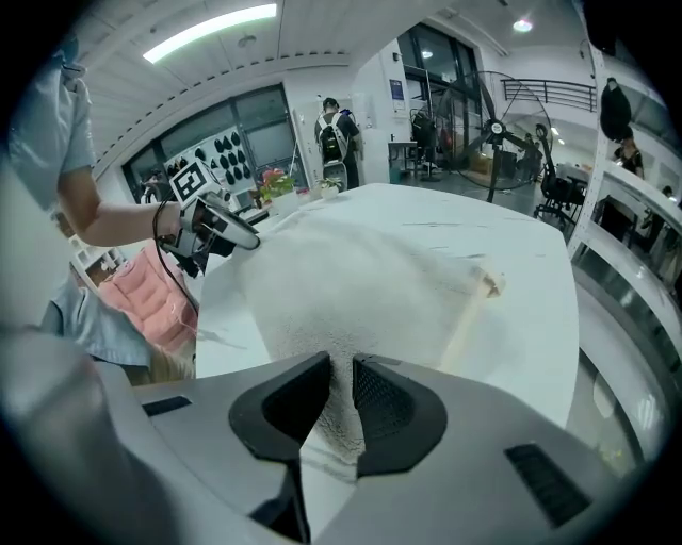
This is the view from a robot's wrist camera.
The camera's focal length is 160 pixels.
Q: How much distance separates the camera from the point at x=240, y=342? [centimeters] Use a full sentence.
A: The picture puts the point at x=240, y=342 at a depth of 15 centimetres.
Q: Can you see whether the point at x=387, y=208 or the towel at x=352, y=287 is farther from the camera? Use a full sentence.
A: As for the point at x=387, y=208 and the towel at x=352, y=287, the farther away is the point at x=387, y=208.
Q: Which is closer to the camera if you compare the point at x=218, y=153 and the point at x=224, y=311? Use a full sentence.
A: Between the point at x=218, y=153 and the point at x=224, y=311, the lens is nearest to the point at x=224, y=311.
Q: Tell me which of the point at x=477, y=172 and the point at x=384, y=139 is more distant from the lens. Use a full sentence.
A: Between the point at x=477, y=172 and the point at x=384, y=139, the more distant from the lens is the point at x=477, y=172.
